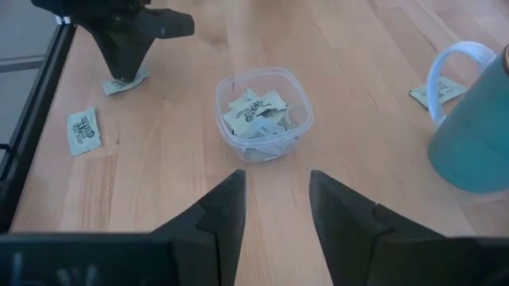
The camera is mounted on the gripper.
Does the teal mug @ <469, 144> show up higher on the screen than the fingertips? yes
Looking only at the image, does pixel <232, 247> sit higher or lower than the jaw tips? lower
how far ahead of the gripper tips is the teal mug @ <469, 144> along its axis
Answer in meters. 0.105
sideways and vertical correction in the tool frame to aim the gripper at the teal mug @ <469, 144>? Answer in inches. right: 6.7 and down: 0.8
